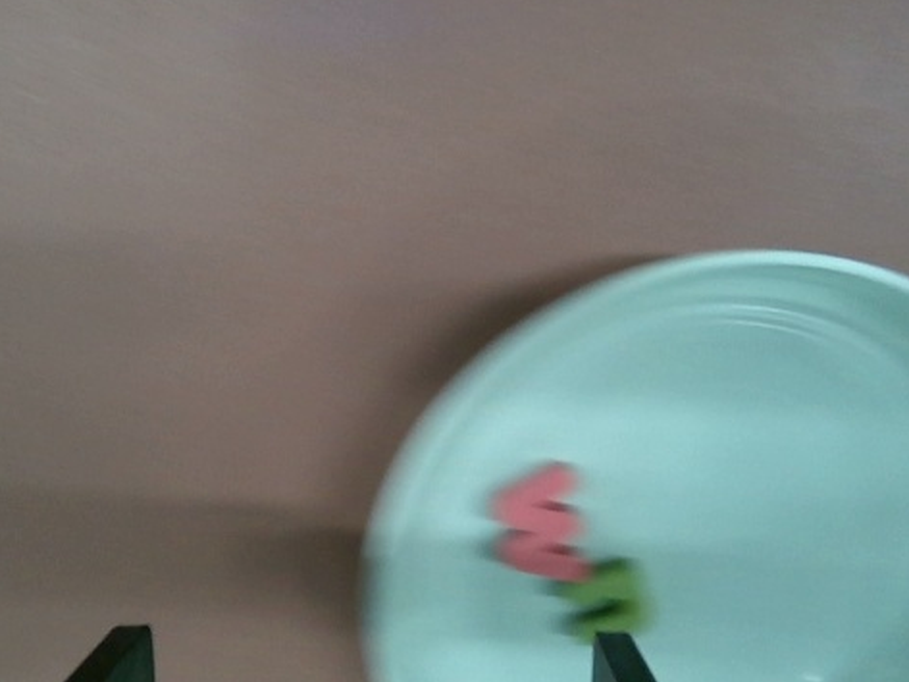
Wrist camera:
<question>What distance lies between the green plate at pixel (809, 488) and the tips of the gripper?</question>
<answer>0.140 m</answer>
